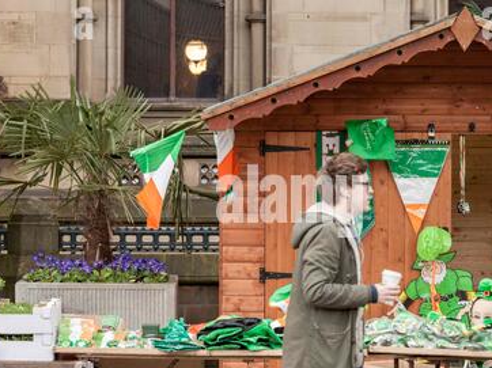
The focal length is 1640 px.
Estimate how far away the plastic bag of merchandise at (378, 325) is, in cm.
1151.6
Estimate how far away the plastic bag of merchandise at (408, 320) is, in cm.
1150.8
